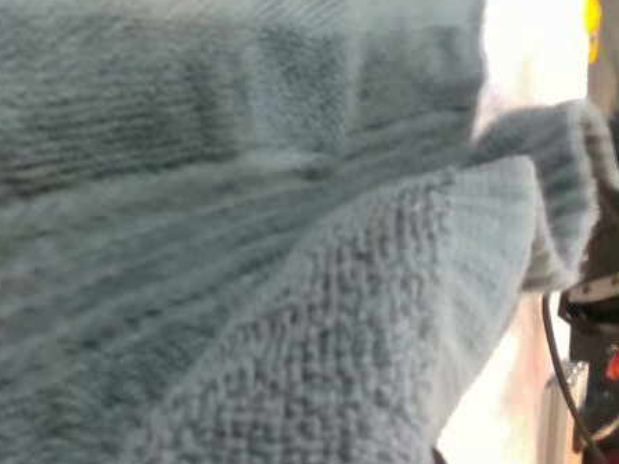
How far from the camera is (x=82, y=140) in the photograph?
4.13 inches

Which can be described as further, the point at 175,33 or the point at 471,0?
the point at 471,0

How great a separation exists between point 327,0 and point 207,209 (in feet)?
0.17

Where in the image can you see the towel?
(204, 243)

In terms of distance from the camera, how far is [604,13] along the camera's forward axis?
1177mm

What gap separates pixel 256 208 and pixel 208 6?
0.03m

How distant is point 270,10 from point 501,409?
0.37 m

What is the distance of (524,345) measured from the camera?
51.5 cm

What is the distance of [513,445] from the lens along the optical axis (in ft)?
1.66

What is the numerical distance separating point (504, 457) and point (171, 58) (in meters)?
0.42

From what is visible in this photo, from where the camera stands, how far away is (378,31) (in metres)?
0.18

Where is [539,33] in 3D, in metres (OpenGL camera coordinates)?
(0.134, 0.116, -0.495)

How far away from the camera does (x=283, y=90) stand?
14.7 centimetres

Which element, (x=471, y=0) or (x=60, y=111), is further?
(x=471, y=0)

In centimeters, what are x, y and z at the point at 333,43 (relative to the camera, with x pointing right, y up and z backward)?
(0.5, 3.6, -16.2)

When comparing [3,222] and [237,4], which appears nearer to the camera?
[3,222]

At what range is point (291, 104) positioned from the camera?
15.0 centimetres

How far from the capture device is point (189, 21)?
122 mm
